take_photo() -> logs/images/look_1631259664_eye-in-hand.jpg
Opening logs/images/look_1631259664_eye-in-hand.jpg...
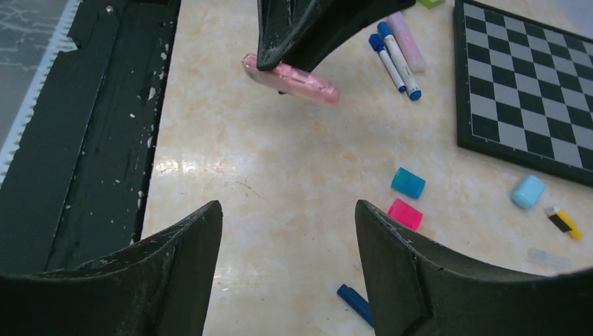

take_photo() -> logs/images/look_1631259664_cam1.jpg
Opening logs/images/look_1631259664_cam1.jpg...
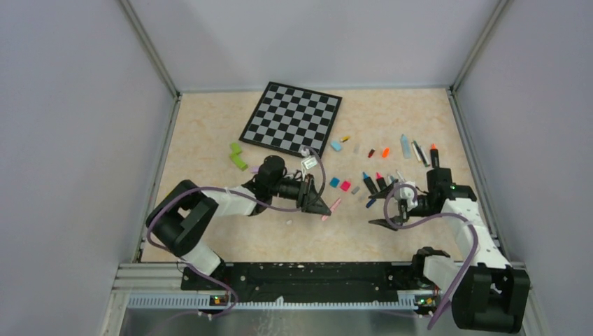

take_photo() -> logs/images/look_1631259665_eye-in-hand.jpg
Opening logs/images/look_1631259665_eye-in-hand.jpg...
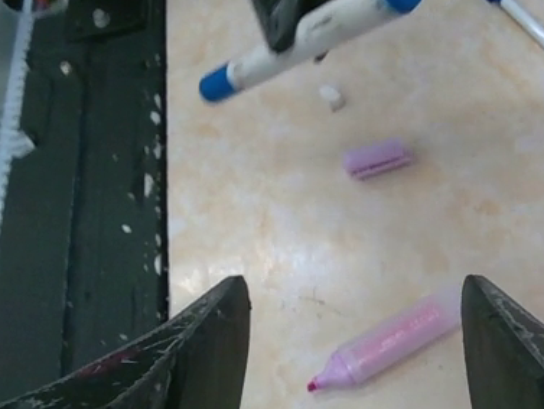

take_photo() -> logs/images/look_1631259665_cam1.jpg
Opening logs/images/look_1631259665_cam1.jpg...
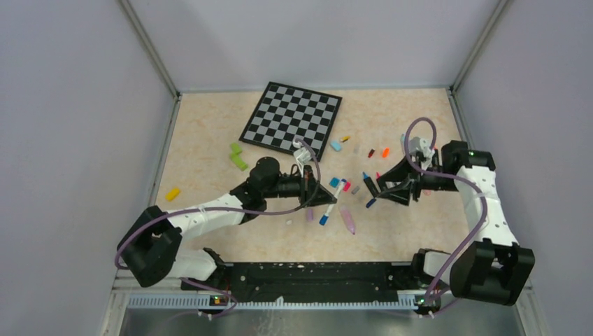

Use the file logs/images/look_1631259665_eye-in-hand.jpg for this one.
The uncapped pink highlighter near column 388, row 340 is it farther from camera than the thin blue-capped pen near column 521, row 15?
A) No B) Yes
A) No

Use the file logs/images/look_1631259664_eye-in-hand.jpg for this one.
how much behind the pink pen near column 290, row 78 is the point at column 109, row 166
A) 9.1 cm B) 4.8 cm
A) 9.1 cm

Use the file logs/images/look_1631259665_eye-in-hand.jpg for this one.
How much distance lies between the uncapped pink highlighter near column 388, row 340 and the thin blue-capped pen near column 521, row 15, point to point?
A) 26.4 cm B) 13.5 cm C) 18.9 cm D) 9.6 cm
A) 26.4 cm

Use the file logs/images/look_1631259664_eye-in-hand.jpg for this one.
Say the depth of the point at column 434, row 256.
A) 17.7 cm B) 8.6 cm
B) 8.6 cm

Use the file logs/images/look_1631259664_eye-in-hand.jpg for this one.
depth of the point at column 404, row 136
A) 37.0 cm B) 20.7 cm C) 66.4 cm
A) 37.0 cm

